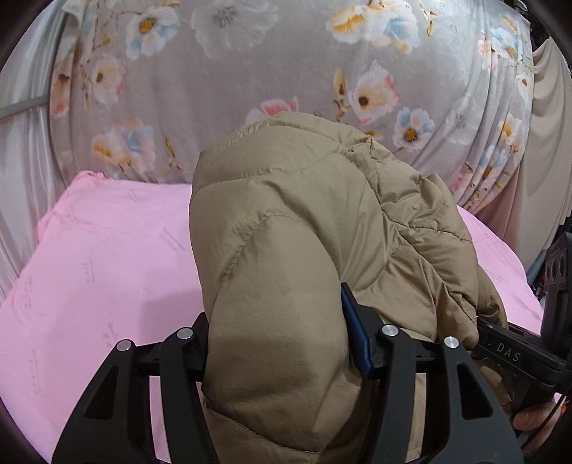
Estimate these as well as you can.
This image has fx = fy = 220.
How far is the surface at (370, 90) located from the puffy quilted tan jacket @ (304, 228)? Write numbers in words. Answer: sixty-one centimetres
the depth at the surface at (258, 119)? Write numbers in words. Answer: fifty-five centimetres
Q: distance between the surface at (148, 237) and the surface at (298, 280)? Write numbers in words. Answer: fifty centimetres
quick check: the puffy quilted tan jacket @ (304, 228) or the surface at (292, 326) closer to cam? Answer: the surface at (292, 326)
Quick one: the surface at (370, 90) or the surface at (259, 393), which is farther out from the camera? Answer: the surface at (370, 90)
which is deeper the surface at (298, 280) or the surface at (148, 237) Answer: the surface at (148, 237)
Checking: how far is the surface at (288, 302) from the surface at (258, 119)? Write numbers in words. Answer: fifty-eight centimetres
In this picture, how far from the camera is the surface at (288, 302)? Write numbers in words. Answer: eight centimetres
